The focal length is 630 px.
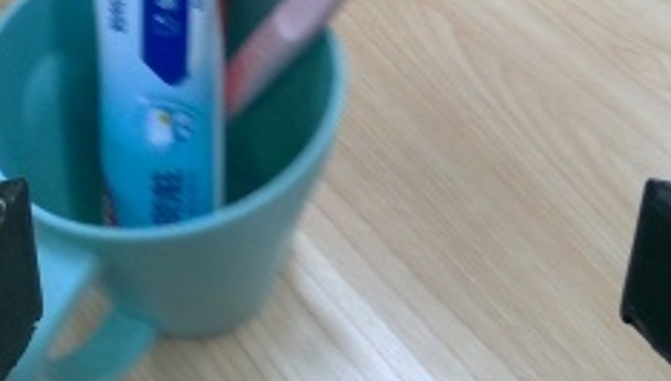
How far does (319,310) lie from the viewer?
0.729 feet

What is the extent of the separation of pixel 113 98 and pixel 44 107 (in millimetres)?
36

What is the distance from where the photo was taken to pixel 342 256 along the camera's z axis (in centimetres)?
23.3

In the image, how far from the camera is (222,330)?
21.2cm

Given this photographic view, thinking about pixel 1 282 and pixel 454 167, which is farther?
pixel 454 167

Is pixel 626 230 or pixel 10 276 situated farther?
pixel 626 230

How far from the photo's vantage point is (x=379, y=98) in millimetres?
270

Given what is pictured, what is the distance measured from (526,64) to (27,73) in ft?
0.702

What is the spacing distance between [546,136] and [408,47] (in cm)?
7.1

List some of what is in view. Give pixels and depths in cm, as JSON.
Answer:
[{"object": "mug", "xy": [190, 276], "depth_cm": 15.0}]

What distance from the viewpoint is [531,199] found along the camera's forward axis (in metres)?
0.254

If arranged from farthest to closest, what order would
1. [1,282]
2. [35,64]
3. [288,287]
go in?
[288,287]
[35,64]
[1,282]

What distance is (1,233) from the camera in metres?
0.076

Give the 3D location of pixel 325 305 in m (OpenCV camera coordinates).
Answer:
(-0.004, 0.040, 0.223)

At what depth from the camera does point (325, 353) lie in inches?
8.46

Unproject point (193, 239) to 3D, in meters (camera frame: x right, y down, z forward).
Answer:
(-0.030, 0.010, 0.130)

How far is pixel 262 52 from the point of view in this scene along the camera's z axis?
15.8 cm
